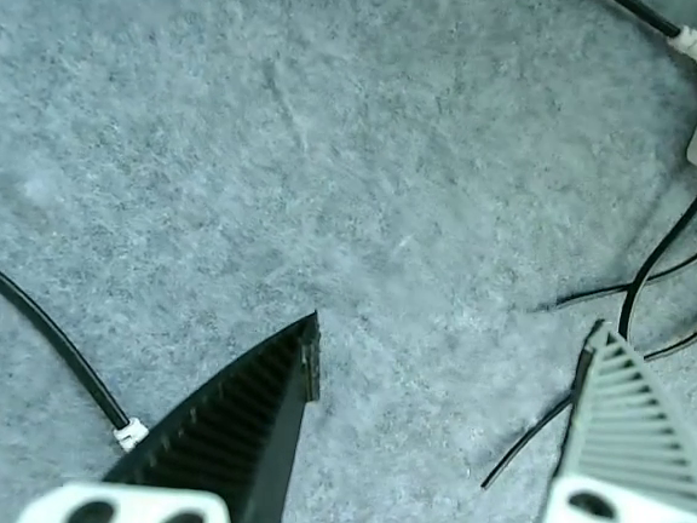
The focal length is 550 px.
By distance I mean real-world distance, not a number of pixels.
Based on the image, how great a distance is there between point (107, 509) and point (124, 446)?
0.445ft

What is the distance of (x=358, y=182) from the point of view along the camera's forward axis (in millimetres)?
202

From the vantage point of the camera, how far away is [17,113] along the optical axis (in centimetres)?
16.4

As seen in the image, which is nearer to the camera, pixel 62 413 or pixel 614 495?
pixel 614 495

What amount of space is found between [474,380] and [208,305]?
0.12 m

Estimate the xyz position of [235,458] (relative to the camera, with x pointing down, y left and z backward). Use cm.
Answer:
(3.2, 1.8, -8.9)

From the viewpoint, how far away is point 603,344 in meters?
0.11

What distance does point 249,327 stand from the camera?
20.6 centimetres

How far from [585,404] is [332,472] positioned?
16.3 centimetres

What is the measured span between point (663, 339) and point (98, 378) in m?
0.26

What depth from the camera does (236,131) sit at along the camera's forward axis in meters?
0.18

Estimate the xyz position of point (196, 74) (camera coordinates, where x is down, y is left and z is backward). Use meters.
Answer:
(-0.060, 0.049, -0.175)

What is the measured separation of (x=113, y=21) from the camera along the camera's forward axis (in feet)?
0.54

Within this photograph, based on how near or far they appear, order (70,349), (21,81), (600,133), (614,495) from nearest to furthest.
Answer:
(614,495) → (21,81) → (70,349) → (600,133)

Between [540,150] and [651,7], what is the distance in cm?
7.2

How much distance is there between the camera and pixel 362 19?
0.608 ft

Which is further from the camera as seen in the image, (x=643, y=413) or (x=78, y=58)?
(x=78, y=58)

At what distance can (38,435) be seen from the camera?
19.5 cm

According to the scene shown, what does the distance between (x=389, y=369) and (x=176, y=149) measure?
0.397 feet

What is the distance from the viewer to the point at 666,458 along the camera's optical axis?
84 mm

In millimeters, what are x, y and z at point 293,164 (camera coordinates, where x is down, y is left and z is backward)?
(-34, 19, -193)

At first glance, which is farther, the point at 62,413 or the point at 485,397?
the point at 485,397

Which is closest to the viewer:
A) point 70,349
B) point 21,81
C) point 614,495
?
point 614,495
